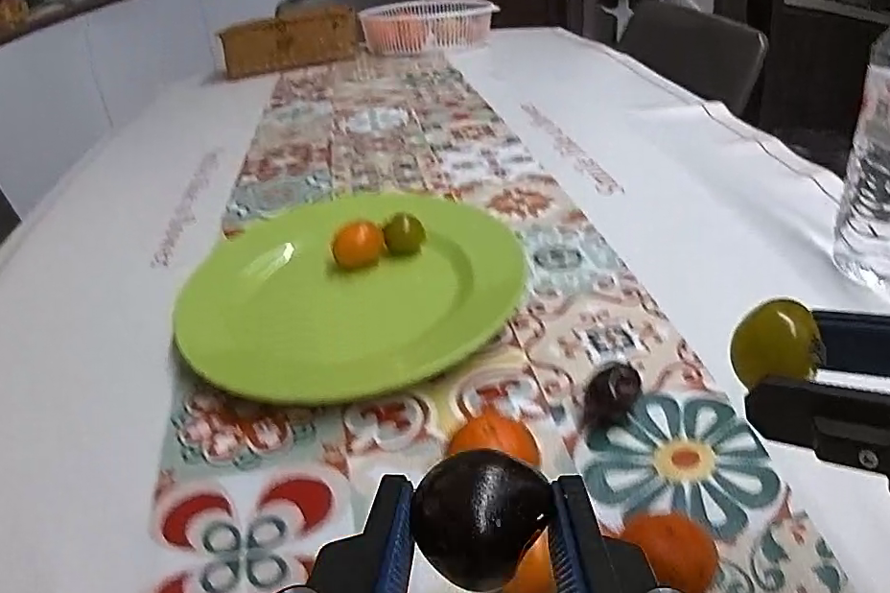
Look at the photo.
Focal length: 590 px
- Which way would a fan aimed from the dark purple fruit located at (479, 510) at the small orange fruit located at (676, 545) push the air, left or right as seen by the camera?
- Right.
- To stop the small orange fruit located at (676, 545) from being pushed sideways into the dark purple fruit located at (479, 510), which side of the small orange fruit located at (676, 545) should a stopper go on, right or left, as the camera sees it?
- Left.
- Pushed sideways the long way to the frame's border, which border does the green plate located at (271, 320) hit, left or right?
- Right.
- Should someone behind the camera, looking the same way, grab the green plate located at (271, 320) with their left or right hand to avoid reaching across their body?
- Left.
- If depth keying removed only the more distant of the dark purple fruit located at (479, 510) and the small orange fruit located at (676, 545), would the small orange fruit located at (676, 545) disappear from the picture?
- Yes.
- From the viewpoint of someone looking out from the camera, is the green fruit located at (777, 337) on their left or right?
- Right.
